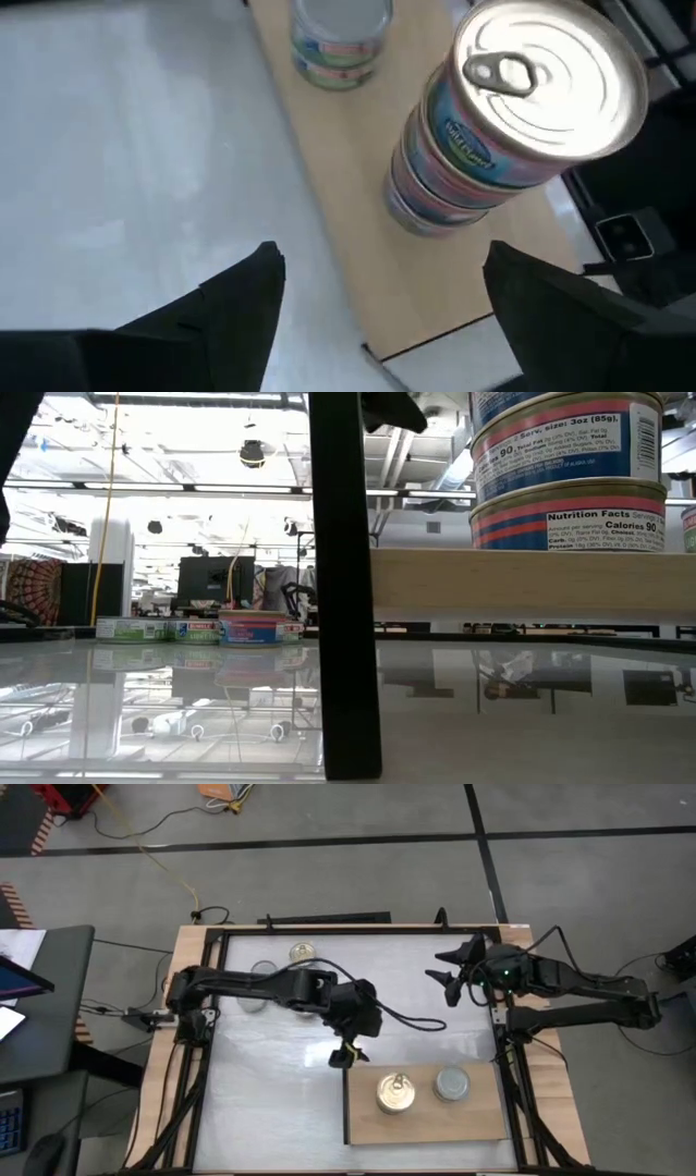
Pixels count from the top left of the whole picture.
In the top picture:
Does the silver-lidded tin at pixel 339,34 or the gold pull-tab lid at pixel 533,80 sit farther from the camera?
silver-lidded tin
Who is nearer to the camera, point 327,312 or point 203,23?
point 327,312
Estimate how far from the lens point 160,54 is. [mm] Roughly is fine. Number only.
371
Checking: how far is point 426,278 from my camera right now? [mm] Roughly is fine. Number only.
283
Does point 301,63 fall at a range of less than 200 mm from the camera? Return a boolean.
False
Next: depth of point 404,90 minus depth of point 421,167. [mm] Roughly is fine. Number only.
136
